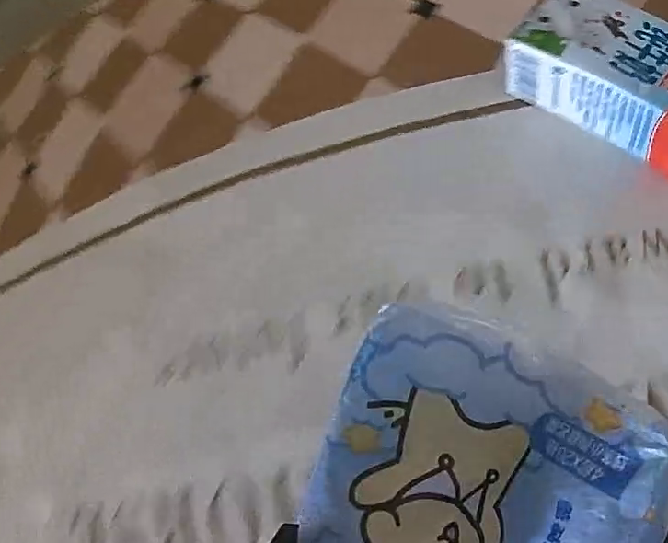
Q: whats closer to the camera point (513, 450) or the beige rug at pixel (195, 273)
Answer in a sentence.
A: Of point (513, 450) and the beige rug at pixel (195, 273), nearest the camera position is point (513, 450).
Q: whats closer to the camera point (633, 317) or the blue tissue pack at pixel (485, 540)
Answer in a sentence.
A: Of point (633, 317) and the blue tissue pack at pixel (485, 540), nearest the camera position is the blue tissue pack at pixel (485, 540).
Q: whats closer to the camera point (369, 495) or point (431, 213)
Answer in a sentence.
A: Of point (369, 495) and point (431, 213), nearest the camera position is point (369, 495).
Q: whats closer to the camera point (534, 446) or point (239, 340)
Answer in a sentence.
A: Of point (534, 446) and point (239, 340), nearest the camera position is point (534, 446).
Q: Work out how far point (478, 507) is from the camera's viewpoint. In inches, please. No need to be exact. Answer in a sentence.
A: In camera coordinates, point (478, 507) has a depth of 3 in.
